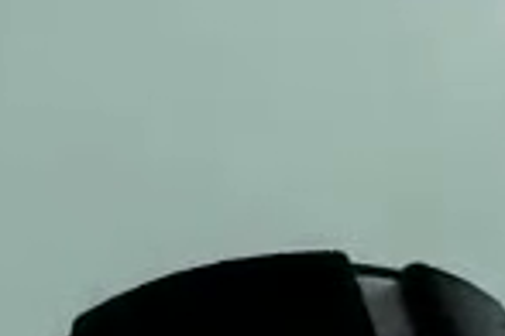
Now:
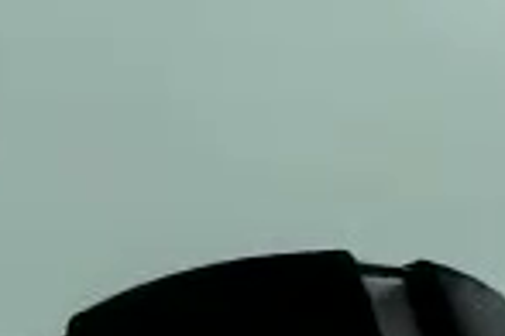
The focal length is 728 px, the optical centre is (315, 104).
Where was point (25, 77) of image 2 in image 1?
[36, 100]
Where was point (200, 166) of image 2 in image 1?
[209, 187]
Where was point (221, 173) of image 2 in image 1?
[229, 194]
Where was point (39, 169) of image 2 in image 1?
[48, 189]
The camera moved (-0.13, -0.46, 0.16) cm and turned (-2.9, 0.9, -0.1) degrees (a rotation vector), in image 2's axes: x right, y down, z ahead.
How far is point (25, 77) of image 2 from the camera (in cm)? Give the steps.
In image 1: (36, 100)
Lens distortion: too large to triangulate
Depth: about 25.8 cm
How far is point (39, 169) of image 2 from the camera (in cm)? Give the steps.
In image 1: (48, 189)
Lens distortion: too large to triangulate
Depth: about 21.7 cm
